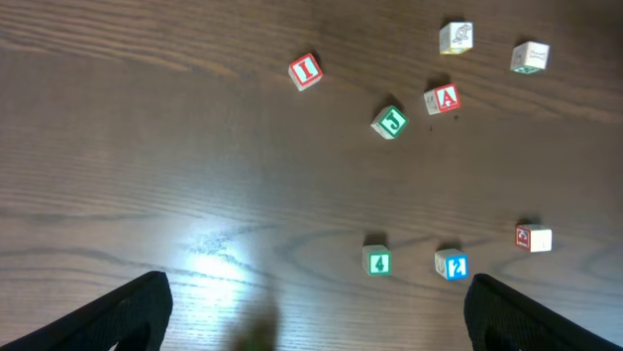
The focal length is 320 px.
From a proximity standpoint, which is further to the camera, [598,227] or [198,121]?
[598,227]

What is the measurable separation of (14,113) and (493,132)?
603 millimetres

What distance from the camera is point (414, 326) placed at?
448 millimetres

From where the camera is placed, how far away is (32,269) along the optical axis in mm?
393

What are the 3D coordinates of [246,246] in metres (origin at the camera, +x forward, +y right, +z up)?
(0.417, -0.084, -0.091)

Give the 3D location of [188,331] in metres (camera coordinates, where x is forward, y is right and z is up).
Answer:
(0.418, -0.160, -0.203)

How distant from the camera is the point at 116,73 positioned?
38.5 centimetres

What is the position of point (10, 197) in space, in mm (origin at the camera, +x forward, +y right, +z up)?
(385, -359, -27)

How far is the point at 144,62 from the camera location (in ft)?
1.27

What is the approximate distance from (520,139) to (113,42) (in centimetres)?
54.2

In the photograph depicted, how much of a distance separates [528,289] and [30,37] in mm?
726

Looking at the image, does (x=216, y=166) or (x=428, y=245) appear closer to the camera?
(x=216, y=166)

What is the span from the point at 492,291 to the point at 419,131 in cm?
37.0

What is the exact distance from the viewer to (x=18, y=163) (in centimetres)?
38.2

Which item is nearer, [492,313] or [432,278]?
[492,313]

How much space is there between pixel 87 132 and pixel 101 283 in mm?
187

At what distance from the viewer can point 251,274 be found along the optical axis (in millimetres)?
420

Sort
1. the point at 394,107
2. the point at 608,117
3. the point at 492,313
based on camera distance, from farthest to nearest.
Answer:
1. the point at 608,117
2. the point at 394,107
3. the point at 492,313

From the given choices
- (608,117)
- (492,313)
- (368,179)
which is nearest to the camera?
(492,313)

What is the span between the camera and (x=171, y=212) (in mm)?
404

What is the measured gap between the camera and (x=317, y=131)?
0.41 m

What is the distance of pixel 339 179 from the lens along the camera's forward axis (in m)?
0.42

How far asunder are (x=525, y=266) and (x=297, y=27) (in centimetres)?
45.9
